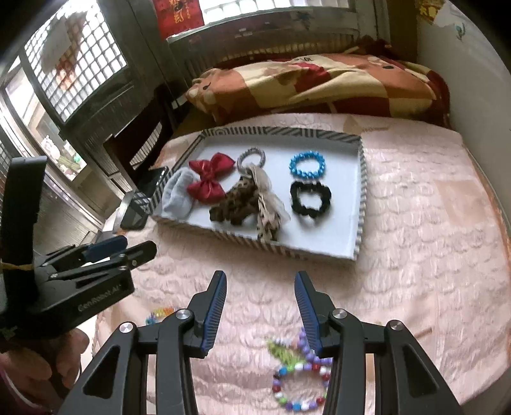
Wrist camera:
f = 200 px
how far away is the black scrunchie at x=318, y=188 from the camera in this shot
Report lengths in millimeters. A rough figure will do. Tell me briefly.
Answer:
270 mm, roughly.
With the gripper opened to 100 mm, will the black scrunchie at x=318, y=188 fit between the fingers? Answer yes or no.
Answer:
Yes
